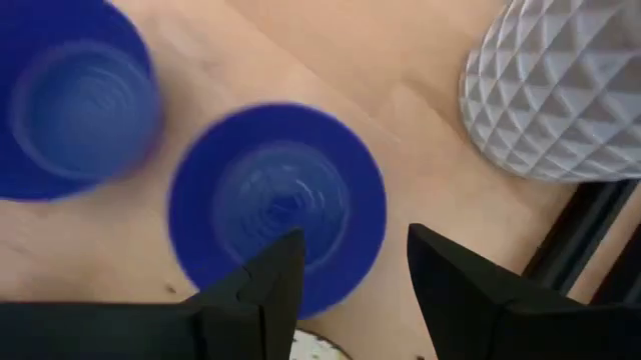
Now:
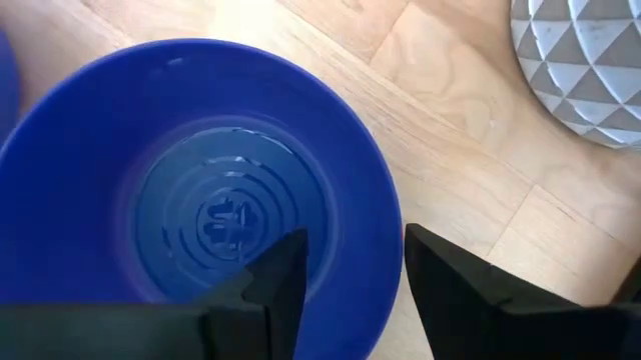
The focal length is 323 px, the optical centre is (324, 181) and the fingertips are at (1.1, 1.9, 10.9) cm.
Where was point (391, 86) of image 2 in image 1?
[385, 131]
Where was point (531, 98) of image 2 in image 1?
[471, 144]
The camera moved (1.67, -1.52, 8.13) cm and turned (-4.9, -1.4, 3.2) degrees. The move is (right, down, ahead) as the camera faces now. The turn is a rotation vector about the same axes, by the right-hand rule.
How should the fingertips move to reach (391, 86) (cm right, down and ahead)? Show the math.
Match in image 1: (385, 131)
Lens distortion: small, but the parallax is too slight for a reliable depth
Estimated depth: about 14.1 cm
Right of the camera = (x - centre x) * depth / focal length = (391 - 324) * 14.1 / 323 = 2.9 cm
Down from the camera = (y - centre y) * depth / focal length = (86 - 181) * 14.1 / 323 = -4.1 cm
Offset = (right, down, depth) - fingertips = (2.9, -4.1, 14.1) - (1.1, 1.9, 10.9) = (1.8, -6.0, 3.2) cm
Would closing now pinch that exact spot? no
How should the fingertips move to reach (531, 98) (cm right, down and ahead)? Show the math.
Match in image 1: (471, 144)
Lens distortion: small
Without the rotation = (471, 144) rotated by (4.9, 1.4, -3.2) degrees = (480, 106)
Shift in x = 480 - 531 = -51 px
Pixels from centre = 480 - 324 = 156 px
Depth = (focal length * move right - pixels from centre * move ahead) / shift = (323 * 1.67 - 156 * 8.13) / (-51) = (539.41 - 1268.28) / (-51) = -728.87 / (-51) = 14.3 cm
Right of the camera = (x - centre x) * depth / focal length = (531 - 324) * 14.3 / 323 = 9.2 cm
Down from the camera = (y - centre y) * depth / focal length = (98 - 181) * 14.3 / 323 = -3.7 cm
Offset = (right, down, depth) - fingertips = (9.2, -3.7, 14.3) - (1.1, 1.9, 10.9) = (8.1, -5.6, 3.4) cm
Would closing now pinch that exact spot? no
